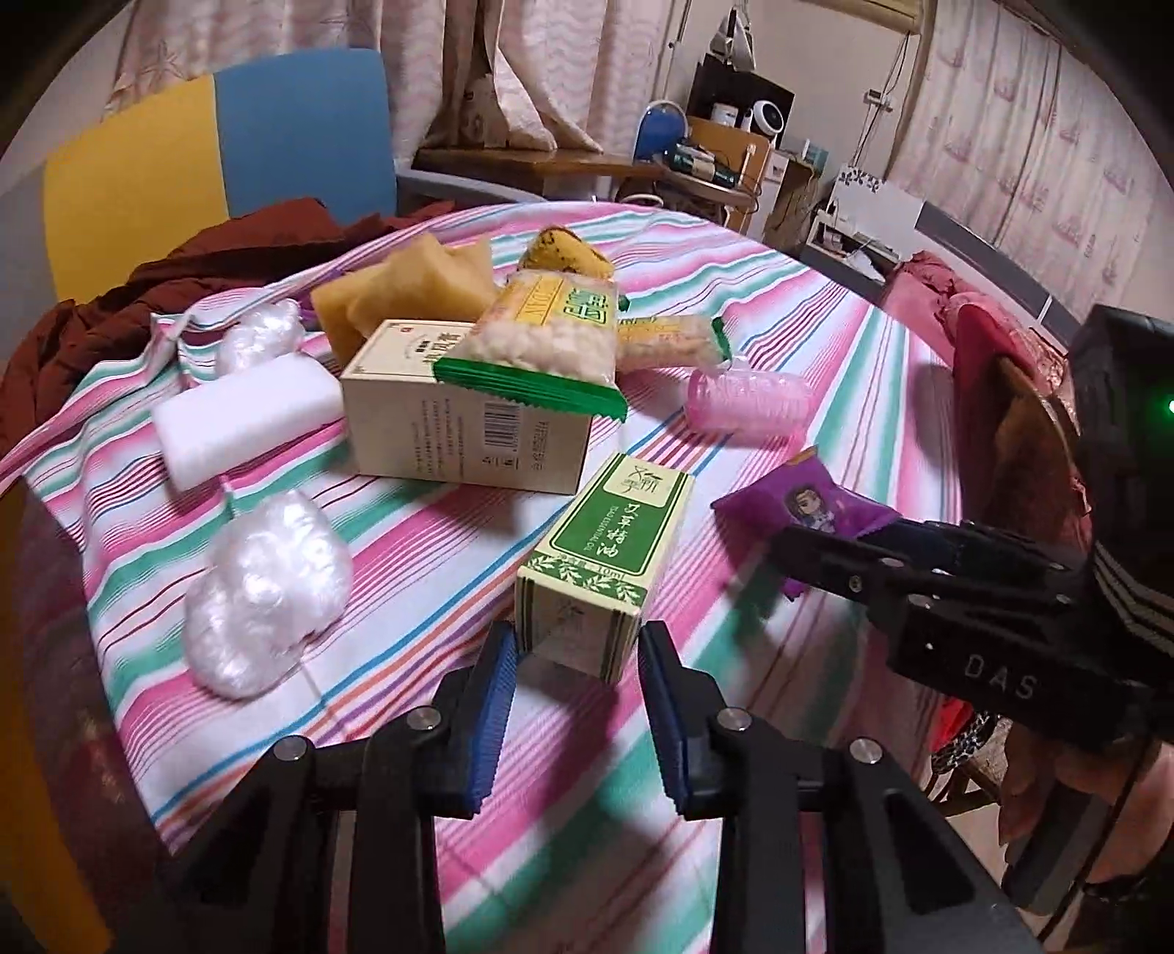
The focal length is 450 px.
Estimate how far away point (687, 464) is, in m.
0.21
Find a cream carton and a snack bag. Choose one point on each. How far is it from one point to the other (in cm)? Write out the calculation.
Cream carton: at (585, 588), depth ≈ 10.6 cm
Snack bag: at (544, 343), depth ≈ 13.5 cm
Gap in the image plane ≈ 7.2 cm
Depth gap = 13.5 - 10.6 = 2.9 cm
Total distance = √(gap in the image plane² + depth gap²) = √(7.2² + 2.9²) = 7.8 cm
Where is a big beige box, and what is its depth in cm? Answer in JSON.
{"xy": [413, 425], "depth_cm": 16.1}
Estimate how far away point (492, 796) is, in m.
0.11
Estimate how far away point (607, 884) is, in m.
0.09
